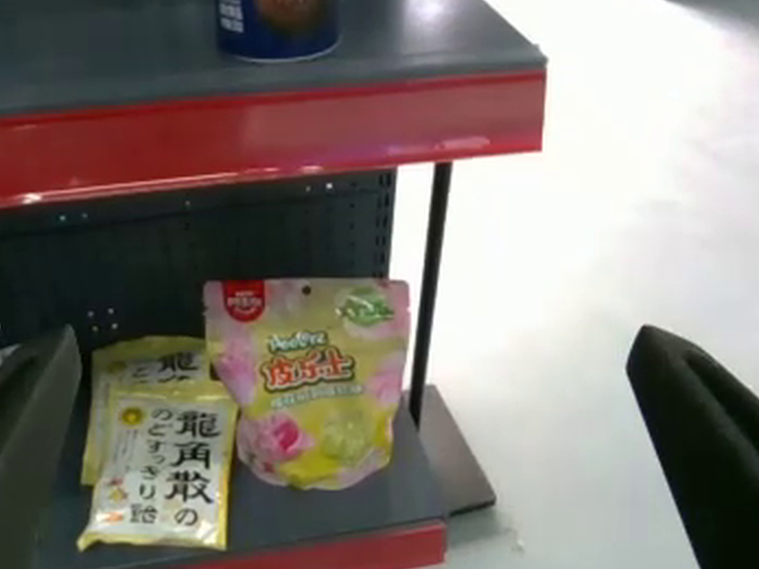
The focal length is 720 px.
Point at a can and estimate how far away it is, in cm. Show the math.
Position in the image: (261, 33)
Edges: (217, 21), (337, 21)
Apparent size = 337 - 217 = 120 px
Physical size ≈ 5.9 cm
Depth = focal length * physical size / apparent size = 720 * 5.9 / 120 = 35.4 cm
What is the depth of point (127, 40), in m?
0.384
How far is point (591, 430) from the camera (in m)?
1.395
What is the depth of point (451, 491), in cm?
128.7
